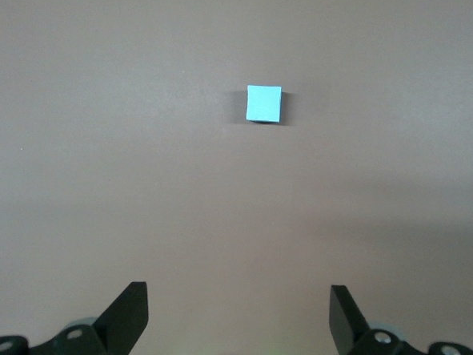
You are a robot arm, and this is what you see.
What distance is the blue block @ (264, 98) from the robot's fingertips?
a. 63.6 cm
b. 43.1 cm
Answer: b. 43.1 cm
